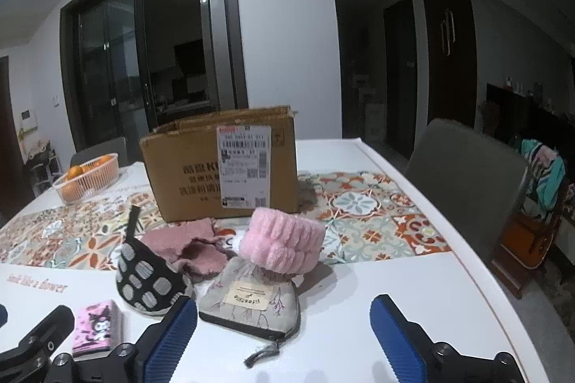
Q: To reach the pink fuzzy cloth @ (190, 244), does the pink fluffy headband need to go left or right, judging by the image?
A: Left.
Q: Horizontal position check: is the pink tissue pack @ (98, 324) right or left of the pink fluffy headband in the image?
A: Left.
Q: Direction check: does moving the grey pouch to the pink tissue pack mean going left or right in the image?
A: Left.
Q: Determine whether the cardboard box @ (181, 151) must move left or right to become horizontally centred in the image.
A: Right.
